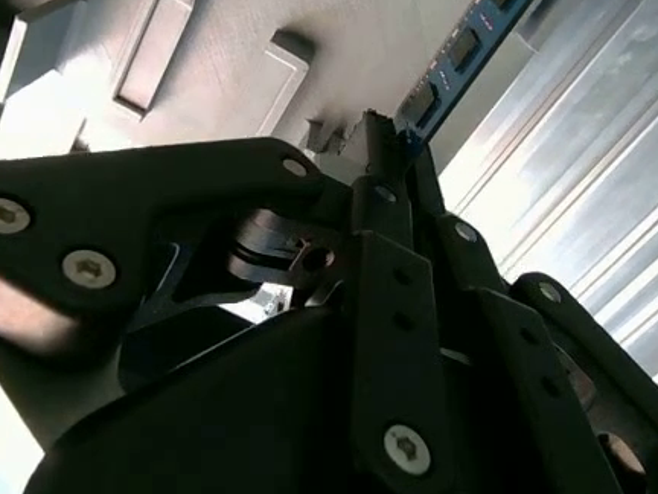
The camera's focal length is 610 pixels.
what is distance of the surface at (19, 192) to the camera
No need to be exact. Answer in a sentence. -> In camera coordinates, the surface at (19, 192) has a depth of 3 in.
Which object, the surface at (215, 487) or the surface at (390, 336), has more distance to the camera? Answer in a sentence. -> Of the pair the surface at (215, 487) and the surface at (390, 336), the one farther out is the surface at (390, 336).
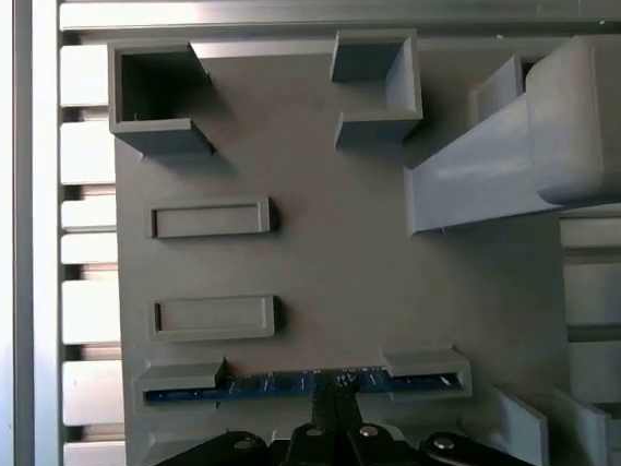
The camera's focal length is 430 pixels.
what is distance of the surface at (398, 447) to the camera
No need to be exact. Answer in a sentence. -> In camera coordinates, the surface at (398, 447) has a depth of 4 in.
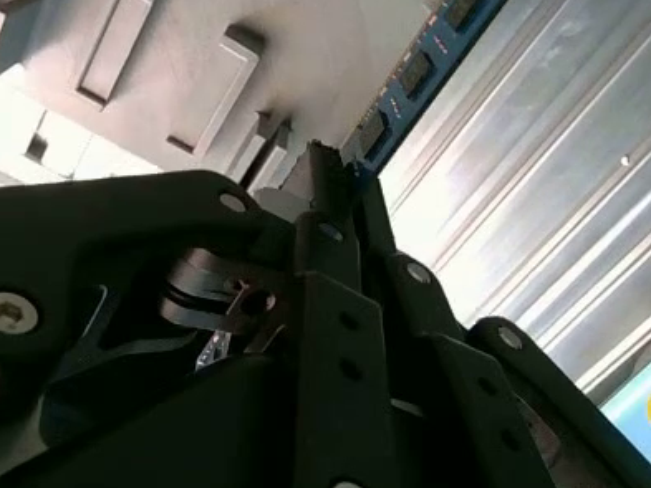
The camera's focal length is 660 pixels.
what is distance of the surface at (529, 48) to the camera
No need to be exact. Answer in a sentence. -> In camera coordinates, the surface at (529, 48) has a depth of 11 in.
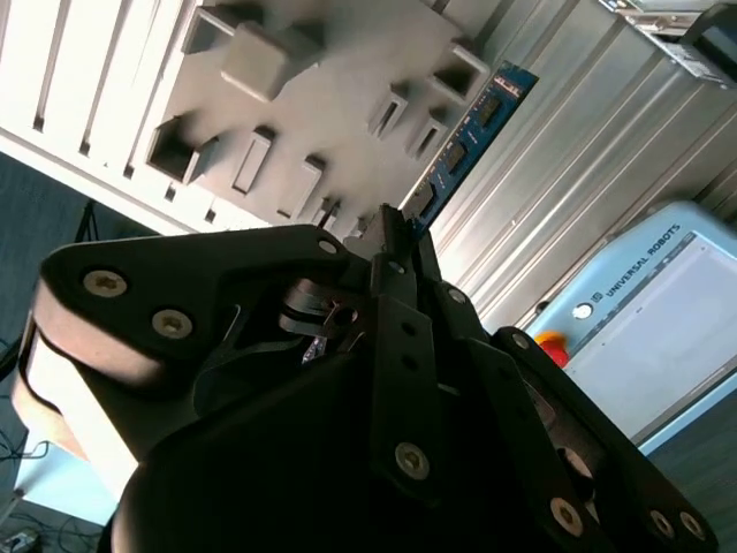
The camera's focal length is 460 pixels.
what is distance of the surface at (540, 254) to the camera
No need to be exact. Answer in a sentence. -> In camera coordinates, the surface at (540, 254) has a depth of 17 in.
